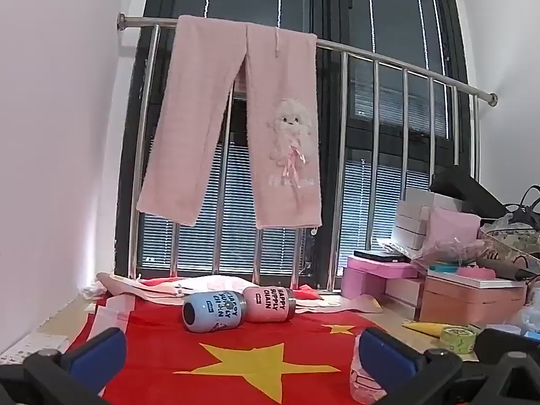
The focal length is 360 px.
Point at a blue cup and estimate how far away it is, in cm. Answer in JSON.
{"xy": [206, 310], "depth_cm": 70.1}
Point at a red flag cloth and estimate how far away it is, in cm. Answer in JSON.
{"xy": [266, 376], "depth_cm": 52.2}
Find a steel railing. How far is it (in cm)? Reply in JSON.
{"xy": [475, 94], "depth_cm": 129.1}
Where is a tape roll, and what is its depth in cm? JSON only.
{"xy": [459, 338], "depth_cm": 62.6}
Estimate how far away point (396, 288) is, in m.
1.029
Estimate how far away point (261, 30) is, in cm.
106.8
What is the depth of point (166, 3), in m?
1.155
